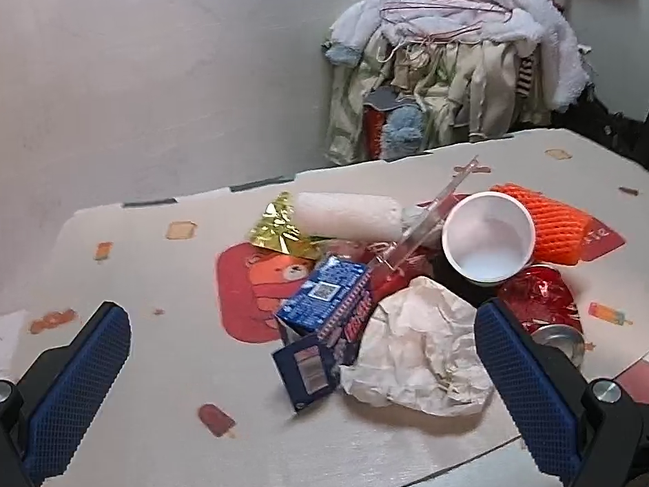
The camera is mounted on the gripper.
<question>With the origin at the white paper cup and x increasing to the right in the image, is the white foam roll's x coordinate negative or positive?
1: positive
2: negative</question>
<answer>2: negative</answer>
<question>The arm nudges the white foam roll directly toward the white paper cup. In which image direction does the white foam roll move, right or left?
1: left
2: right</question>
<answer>2: right</answer>
